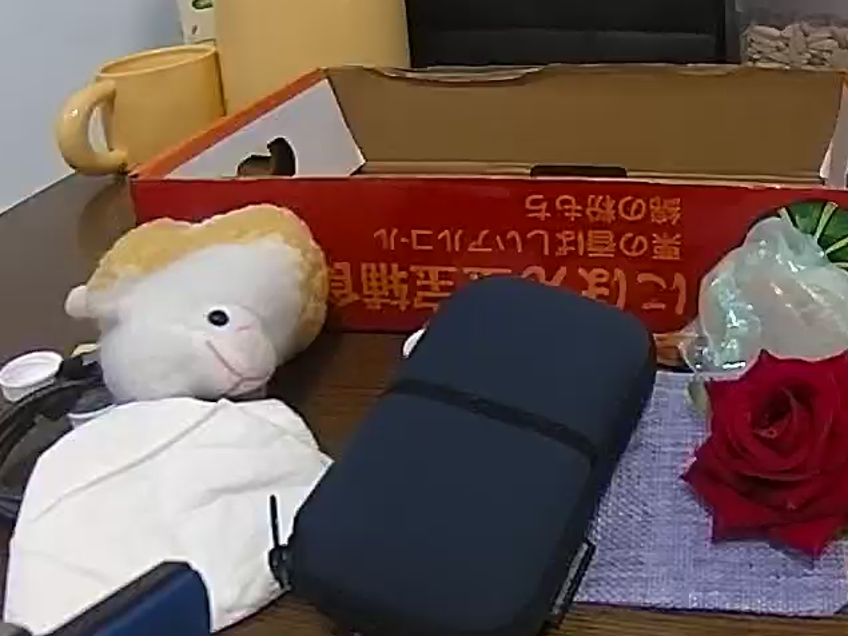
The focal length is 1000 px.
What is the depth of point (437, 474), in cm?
26.4
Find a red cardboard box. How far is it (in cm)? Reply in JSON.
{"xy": [612, 183], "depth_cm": 36.7}
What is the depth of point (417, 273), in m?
0.401
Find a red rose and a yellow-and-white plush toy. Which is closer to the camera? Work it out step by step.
Red rose: at (789, 460), depth ≈ 25.4 cm
Yellow-and-white plush toy: at (211, 303), depth ≈ 31.1 cm
Compare the depths: 25.4 < 31.1
Closer: red rose
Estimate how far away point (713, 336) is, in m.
0.337
